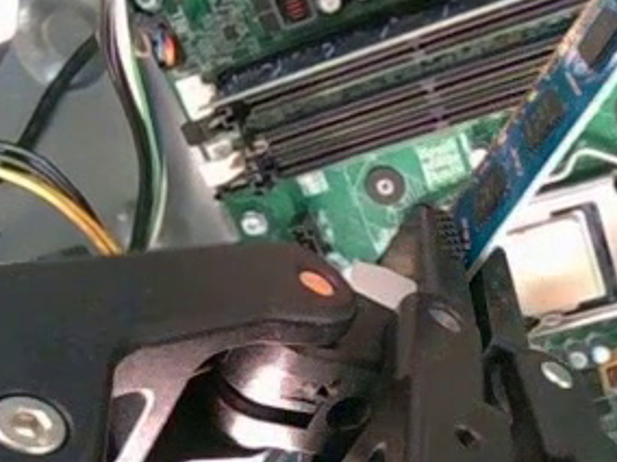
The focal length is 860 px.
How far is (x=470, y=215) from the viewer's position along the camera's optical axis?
0.165 metres

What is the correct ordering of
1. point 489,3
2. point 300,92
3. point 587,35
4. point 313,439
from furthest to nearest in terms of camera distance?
point 300,92 > point 489,3 > point 587,35 > point 313,439

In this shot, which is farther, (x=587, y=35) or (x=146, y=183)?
(x=146, y=183)

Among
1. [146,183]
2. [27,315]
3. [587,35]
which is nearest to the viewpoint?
[27,315]

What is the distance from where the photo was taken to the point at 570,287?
25.9 cm

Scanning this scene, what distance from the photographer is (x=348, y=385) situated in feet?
0.381

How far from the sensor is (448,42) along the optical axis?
0.765 feet

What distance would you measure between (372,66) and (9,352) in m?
0.170

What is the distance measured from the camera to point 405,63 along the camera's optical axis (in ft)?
0.779

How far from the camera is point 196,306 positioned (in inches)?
3.99

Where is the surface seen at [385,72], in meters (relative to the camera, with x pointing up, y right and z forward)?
(0.043, 0.021, 0.241)

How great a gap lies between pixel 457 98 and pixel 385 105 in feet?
0.066

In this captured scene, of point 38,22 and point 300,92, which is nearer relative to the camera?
point 300,92

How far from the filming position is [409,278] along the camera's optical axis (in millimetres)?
142

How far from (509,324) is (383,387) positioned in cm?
3.8

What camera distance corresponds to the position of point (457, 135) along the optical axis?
0.830ft

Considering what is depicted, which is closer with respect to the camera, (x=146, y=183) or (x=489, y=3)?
(x=489, y=3)

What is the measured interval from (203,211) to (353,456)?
193 mm

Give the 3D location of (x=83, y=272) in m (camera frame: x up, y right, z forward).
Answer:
(-0.005, -0.025, 0.098)

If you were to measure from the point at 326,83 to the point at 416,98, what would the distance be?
25 mm

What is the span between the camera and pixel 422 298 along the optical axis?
12.6cm

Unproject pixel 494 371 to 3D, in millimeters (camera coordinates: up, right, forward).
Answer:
(-21, 28, 127)
